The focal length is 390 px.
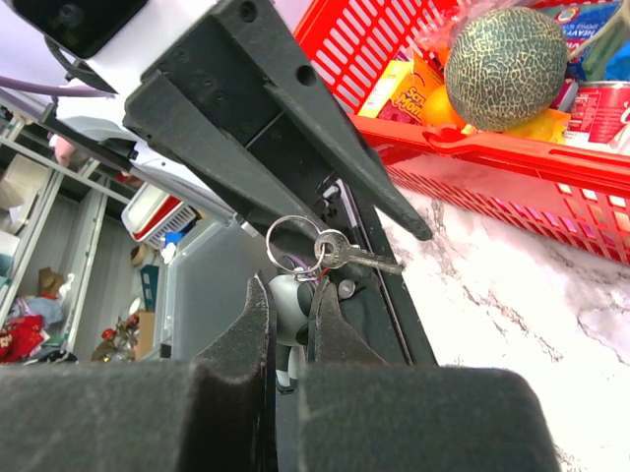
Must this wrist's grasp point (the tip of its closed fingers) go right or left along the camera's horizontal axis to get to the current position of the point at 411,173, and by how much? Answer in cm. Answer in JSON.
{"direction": "right", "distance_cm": 11.3}

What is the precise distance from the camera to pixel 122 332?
2015 mm

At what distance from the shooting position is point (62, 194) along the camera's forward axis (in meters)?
2.66

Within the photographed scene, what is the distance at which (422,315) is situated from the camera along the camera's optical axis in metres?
0.48

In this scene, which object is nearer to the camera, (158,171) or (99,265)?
(158,171)

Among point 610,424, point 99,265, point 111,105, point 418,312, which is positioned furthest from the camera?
point 99,265

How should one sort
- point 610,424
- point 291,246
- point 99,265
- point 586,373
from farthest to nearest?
point 99,265, point 586,373, point 610,424, point 291,246

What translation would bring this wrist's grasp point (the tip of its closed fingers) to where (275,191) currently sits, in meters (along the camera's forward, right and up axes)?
(0.005, -0.011, 0.038)

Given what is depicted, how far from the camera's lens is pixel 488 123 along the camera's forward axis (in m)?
0.40

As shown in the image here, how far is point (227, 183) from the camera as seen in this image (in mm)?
155

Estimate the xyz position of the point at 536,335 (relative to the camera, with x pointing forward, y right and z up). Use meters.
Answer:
(0.385, 0.221, -0.098)

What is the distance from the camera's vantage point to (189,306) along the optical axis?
852 mm

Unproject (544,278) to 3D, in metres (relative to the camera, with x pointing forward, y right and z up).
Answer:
(0.402, 0.239, -0.043)

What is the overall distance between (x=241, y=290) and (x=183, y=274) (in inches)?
10.03

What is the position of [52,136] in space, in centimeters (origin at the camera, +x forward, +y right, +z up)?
(207.9, -144.3, 55.5)

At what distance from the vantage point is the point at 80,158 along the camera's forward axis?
2.18 m

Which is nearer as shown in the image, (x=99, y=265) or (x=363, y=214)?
(x=363, y=214)

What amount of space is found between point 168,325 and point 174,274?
13.8cm

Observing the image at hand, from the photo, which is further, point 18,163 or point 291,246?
point 18,163

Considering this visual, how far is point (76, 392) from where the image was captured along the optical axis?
0.03 m

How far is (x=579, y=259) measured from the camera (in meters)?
0.39

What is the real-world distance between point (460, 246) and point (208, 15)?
408 mm

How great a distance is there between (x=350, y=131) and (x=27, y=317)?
212.2 centimetres

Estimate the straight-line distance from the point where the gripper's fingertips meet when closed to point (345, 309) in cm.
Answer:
42.4

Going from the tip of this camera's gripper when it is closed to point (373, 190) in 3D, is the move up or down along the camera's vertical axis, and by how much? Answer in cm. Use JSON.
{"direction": "up", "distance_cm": 3.8}

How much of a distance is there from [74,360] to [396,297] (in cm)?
184.1

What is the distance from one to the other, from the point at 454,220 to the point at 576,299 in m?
0.17
